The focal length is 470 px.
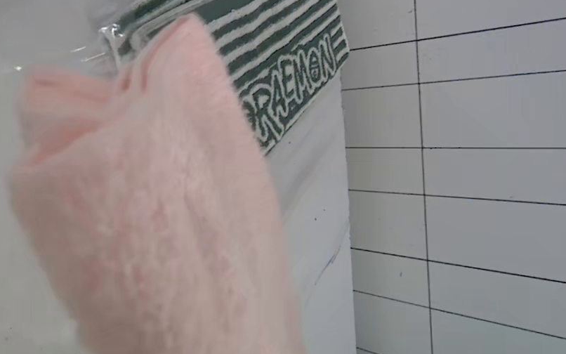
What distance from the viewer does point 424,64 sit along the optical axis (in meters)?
0.642

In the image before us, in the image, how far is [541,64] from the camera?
0.585 metres

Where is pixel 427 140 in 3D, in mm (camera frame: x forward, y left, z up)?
(656, -176, 49)

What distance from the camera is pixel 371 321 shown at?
28.81 inches

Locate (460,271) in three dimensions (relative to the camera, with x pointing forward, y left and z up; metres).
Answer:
(0.663, -0.209, -0.104)

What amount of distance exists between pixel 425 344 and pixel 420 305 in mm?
48

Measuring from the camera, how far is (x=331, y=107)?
2.202 feet

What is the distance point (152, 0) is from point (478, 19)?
0.411 meters

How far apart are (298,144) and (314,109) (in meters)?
0.058

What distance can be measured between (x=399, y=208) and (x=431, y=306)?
0.401 feet

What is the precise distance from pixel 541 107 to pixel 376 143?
187mm

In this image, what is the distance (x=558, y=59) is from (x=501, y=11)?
0.250 feet

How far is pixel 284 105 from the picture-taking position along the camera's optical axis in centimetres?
54.2

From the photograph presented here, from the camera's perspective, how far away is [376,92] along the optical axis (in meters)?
0.675

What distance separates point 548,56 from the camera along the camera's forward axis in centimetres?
58.1

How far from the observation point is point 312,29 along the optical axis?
59.6 centimetres

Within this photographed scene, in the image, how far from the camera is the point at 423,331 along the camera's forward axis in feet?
2.299

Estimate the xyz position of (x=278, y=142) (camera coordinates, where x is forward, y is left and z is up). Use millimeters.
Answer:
(547, 9, 39)
